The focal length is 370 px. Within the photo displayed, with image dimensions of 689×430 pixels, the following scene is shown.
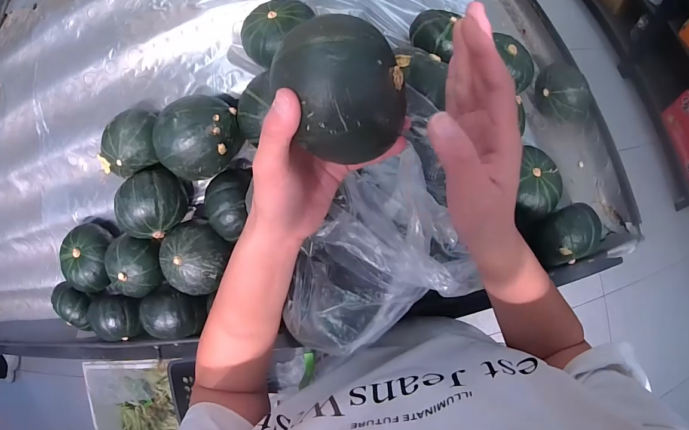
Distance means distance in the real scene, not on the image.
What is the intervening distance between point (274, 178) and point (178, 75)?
0.321 meters

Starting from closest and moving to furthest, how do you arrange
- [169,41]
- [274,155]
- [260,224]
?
[274,155], [260,224], [169,41]

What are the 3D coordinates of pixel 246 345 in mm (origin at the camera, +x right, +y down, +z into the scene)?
(-84, 116, 302)

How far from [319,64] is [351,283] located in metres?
0.175

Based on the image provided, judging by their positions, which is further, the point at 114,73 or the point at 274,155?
the point at 114,73

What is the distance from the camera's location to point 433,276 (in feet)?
0.904

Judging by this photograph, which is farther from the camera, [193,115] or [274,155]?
[193,115]

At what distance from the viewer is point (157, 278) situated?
41.5 cm

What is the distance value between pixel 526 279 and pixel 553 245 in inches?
6.87

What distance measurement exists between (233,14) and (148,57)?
0.133 m

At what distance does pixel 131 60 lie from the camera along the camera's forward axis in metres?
0.419

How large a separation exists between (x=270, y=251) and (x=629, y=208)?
1.648ft

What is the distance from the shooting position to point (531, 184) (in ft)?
1.271

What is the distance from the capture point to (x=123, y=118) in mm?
372

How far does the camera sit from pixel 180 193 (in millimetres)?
400

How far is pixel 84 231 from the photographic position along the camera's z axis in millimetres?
430

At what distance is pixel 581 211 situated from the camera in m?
0.375

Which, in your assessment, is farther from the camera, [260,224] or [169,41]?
[169,41]

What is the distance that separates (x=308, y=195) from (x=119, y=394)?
4.407 feet

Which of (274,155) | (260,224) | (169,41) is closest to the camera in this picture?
(274,155)

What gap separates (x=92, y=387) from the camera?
1.033 m

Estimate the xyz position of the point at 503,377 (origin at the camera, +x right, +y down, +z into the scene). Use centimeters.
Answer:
(12.4, 12.4, 24.3)

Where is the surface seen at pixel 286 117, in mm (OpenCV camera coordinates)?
(-29, -50, 183)
